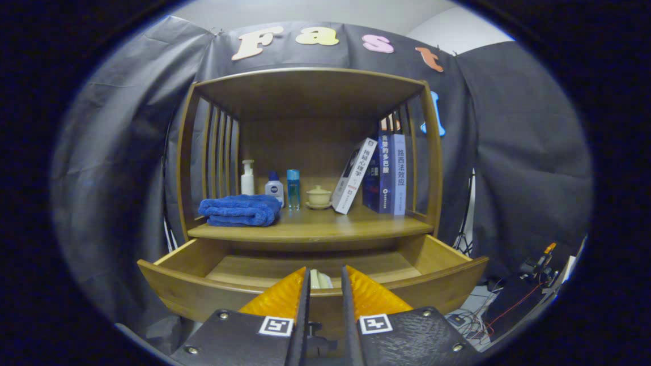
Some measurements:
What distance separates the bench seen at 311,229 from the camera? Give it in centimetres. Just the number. 37.2
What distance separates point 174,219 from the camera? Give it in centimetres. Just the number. 58.9
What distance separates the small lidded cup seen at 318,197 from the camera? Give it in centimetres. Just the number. 56.7
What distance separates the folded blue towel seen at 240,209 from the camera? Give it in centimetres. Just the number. 36.1
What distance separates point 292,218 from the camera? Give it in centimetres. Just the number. 46.3
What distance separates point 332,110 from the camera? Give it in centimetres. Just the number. 57.3
